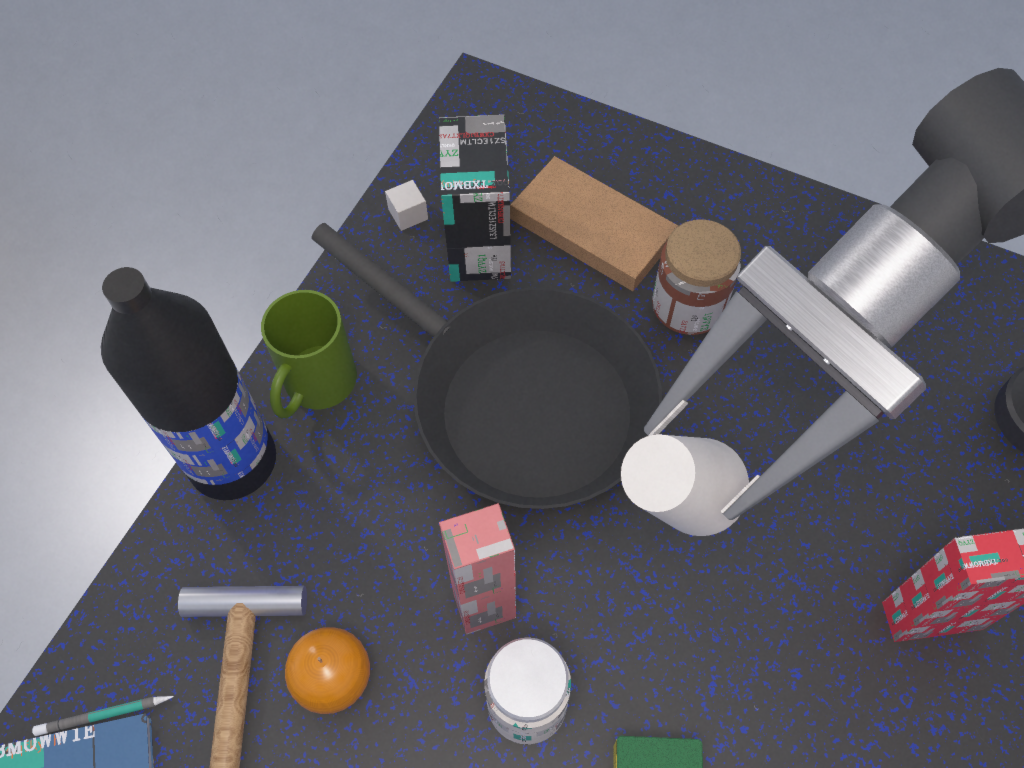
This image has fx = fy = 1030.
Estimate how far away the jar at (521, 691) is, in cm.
80.0
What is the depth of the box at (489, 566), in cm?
78.4
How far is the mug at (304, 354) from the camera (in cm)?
103.9
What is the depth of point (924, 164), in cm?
202.6
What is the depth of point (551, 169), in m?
1.14
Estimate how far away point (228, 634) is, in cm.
90.7
